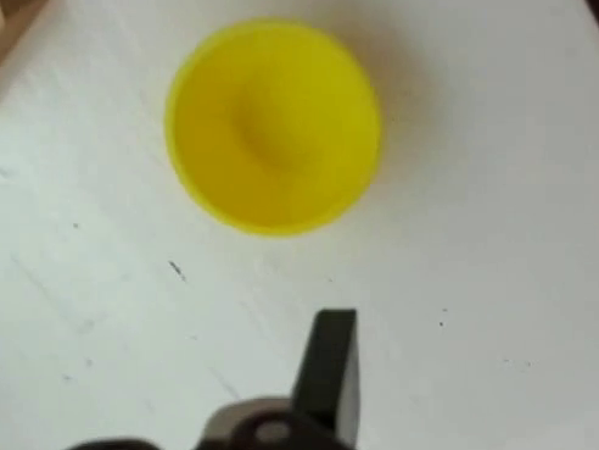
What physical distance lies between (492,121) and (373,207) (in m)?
0.046

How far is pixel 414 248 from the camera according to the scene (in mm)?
284

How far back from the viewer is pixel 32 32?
282 millimetres

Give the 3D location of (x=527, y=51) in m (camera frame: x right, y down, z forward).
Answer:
(0.069, -0.053, 0.265)

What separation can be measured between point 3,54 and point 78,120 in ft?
0.091

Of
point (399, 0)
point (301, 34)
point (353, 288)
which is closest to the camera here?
point (301, 34)

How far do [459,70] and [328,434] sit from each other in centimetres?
17.5

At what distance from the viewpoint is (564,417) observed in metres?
0.293

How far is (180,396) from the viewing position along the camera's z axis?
0.305 m

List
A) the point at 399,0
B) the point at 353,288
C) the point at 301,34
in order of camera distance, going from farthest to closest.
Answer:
1. the point at 353,288
2. the point at 399,0
3. the point at 301,34

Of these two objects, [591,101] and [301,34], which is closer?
[301,34]

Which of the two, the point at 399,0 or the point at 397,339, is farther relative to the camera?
the point at 397,339

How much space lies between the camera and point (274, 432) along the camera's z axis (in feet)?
0.386

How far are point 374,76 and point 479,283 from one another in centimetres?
7.4

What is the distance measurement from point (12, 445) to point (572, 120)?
0.699ft

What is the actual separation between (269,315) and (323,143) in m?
0.061

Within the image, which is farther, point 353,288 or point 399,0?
point 353,288

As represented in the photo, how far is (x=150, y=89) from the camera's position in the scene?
0.925 feet

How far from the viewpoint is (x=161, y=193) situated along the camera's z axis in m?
0.289

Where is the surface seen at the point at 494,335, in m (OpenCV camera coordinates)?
(0.064, 0.037, 0.289)

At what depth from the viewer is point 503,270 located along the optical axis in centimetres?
28.3

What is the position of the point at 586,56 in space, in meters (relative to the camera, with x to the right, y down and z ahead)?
(0.088, -0.052, 0.264)

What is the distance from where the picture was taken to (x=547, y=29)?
0.863 feet
